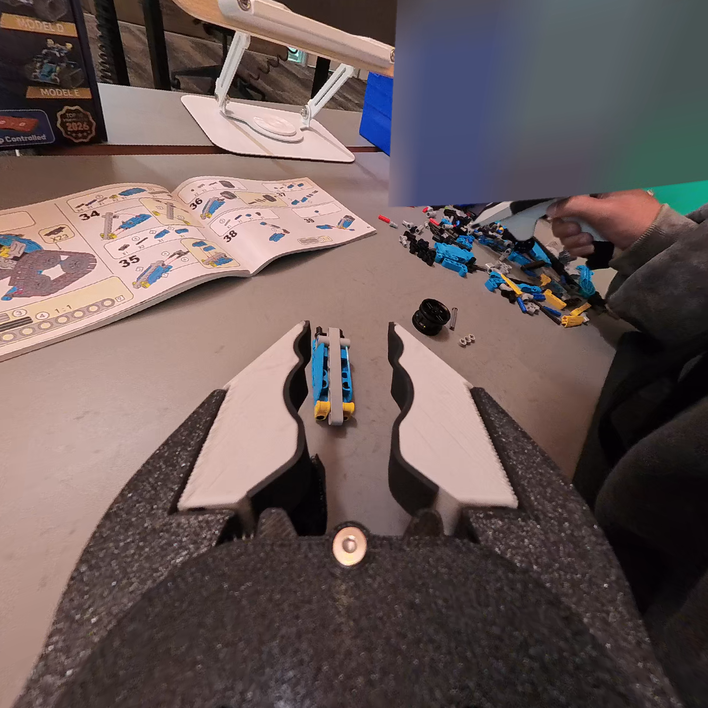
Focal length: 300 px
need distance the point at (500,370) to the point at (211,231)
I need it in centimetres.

About 29.9 centimetres.

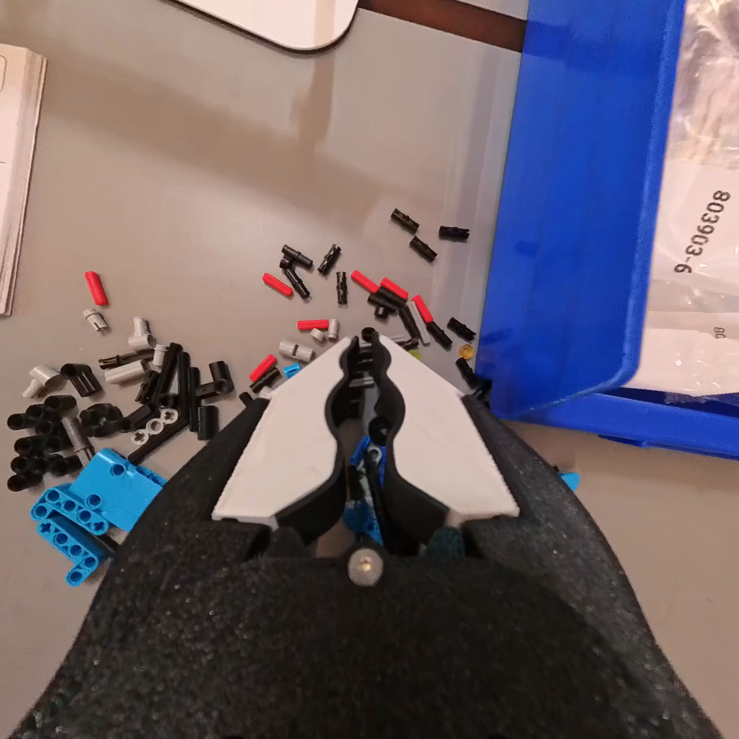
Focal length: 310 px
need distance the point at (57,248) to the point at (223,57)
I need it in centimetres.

About 12.7 centimetres.

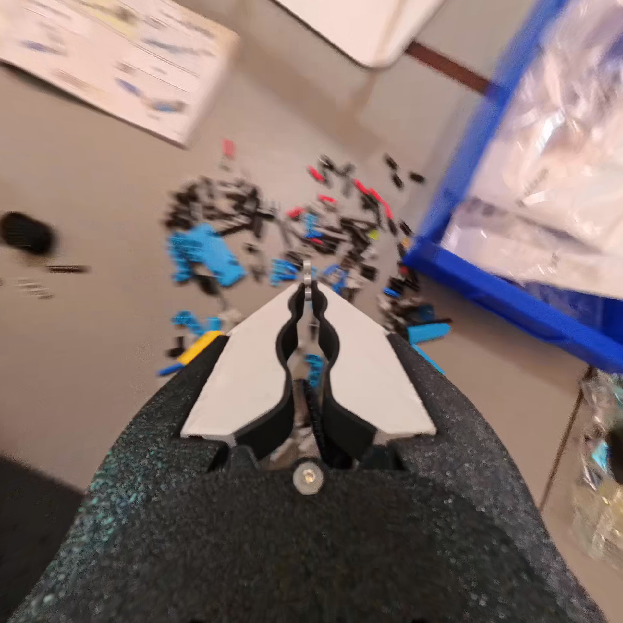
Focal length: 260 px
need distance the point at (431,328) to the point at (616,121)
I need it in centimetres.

About 18.3 centimetres.

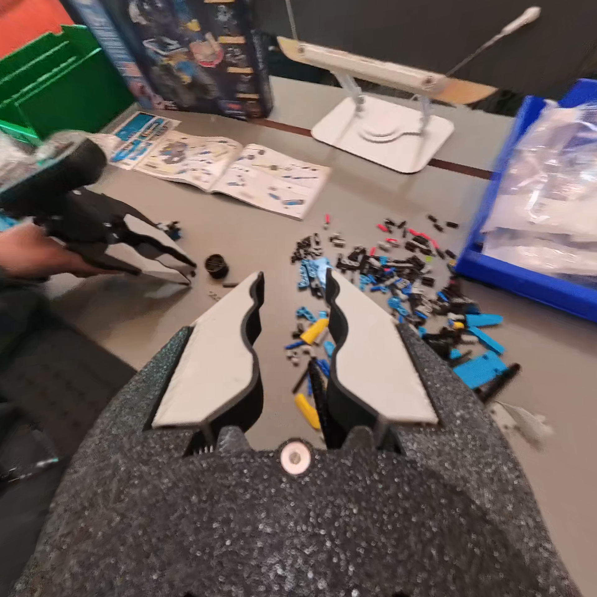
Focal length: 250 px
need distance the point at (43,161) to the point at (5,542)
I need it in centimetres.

About 34.8 centimetres.

